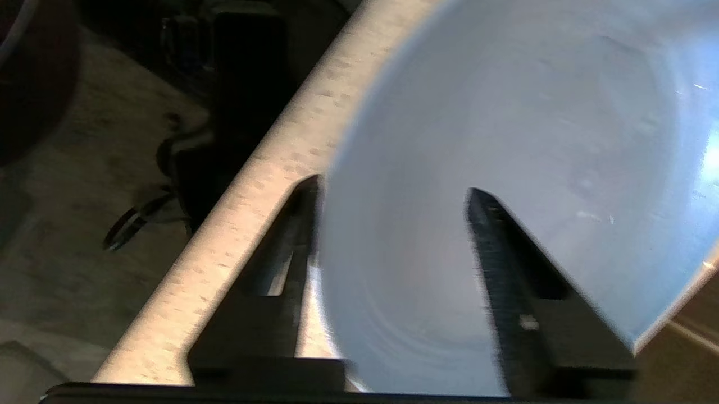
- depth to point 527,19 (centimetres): 14.3
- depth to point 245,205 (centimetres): 12.9
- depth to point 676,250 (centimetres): 20.9
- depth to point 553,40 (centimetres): 15.3
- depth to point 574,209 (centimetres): 19.6
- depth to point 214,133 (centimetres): 11.6
